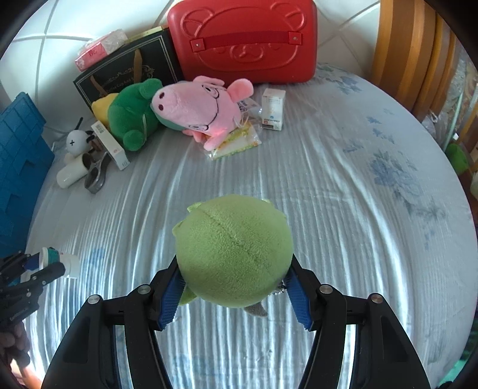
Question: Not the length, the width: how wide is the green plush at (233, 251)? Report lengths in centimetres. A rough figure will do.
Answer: 6cm

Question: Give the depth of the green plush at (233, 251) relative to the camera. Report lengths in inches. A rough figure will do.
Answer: 3in

